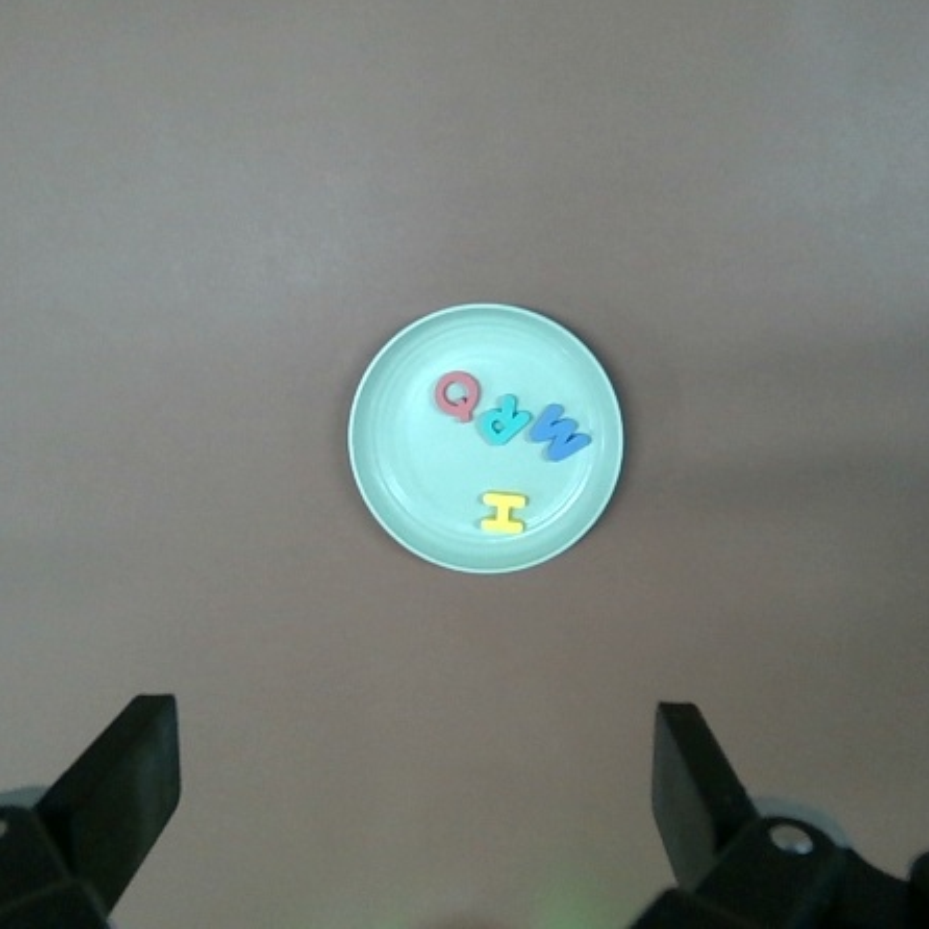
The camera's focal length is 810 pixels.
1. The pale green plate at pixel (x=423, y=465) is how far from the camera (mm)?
616
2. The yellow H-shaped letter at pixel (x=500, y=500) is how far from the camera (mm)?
612
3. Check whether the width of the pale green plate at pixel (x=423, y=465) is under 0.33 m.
yes
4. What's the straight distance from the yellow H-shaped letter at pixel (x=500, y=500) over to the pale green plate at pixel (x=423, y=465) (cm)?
6.4
